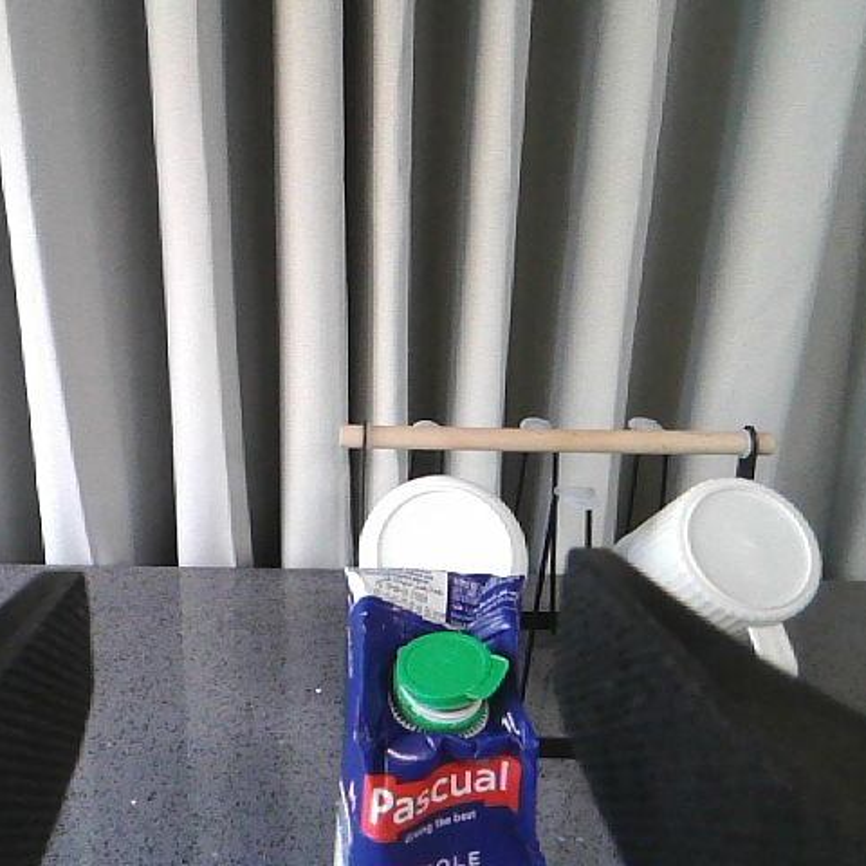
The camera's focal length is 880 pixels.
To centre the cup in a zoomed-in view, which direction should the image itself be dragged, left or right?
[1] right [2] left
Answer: [2] left
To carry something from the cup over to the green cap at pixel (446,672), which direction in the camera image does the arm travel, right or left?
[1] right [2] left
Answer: [2] left
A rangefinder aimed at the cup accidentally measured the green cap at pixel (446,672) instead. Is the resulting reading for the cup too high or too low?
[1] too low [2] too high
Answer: [1] too low
